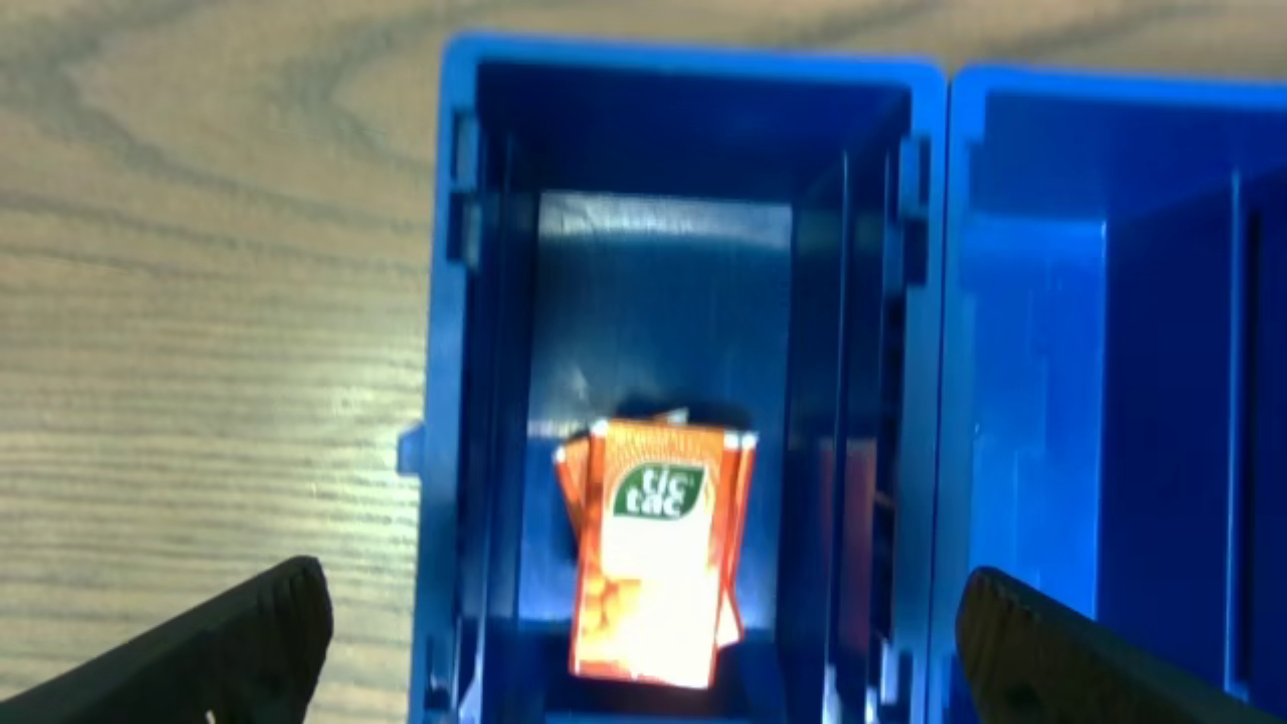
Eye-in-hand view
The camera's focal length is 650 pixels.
Q: What's the depth of the orange box located at x=664, y=465 in this frame? Use m. A rough figure will do.
A: 0.16 m
Q: need width of the orange box located at x=664, y=465
Use m. A rough figure will do.
A: 0.03 m
Q: Calculate the distance from the orange box located at x=664, y=465 to the blue tray located at x=712, y=218. Use m. A rough figure will do.
A: 0.09 m
Q: distance from camera to the blue tray located at x=712, y=218? Use m. A rough figure will do.
A: 0.20 m
Q: Length of the orange box located at x=664, y=465 (longest side)? Use m. A rough figure will do.
A: 0.06 m
